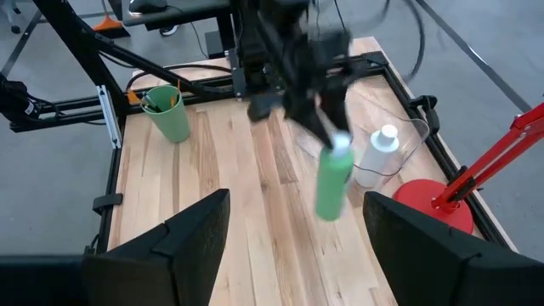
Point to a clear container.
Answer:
(399, 139)

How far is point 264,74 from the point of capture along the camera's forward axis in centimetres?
72.9

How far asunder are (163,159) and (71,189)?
127.7 centimetres

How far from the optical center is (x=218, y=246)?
3.62 inches

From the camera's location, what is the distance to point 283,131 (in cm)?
69.0

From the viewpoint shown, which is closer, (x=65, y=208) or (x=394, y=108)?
(x=394, y=108)

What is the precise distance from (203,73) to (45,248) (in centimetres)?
130.3

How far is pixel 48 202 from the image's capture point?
4.968 feet

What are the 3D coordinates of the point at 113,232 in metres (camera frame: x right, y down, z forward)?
(-0.323, 0.158, 0.556)

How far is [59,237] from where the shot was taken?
140.1cm

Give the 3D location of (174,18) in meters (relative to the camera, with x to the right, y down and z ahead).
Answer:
(-0.324, -0.452, 0.910)

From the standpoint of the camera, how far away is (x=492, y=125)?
1765 mm

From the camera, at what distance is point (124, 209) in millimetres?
584

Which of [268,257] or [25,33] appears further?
[25,33]

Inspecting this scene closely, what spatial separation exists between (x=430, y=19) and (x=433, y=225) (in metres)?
3.051

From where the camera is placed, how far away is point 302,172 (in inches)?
24.45

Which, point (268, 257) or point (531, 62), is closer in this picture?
point (268, 257)

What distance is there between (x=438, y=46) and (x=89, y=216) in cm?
275.9
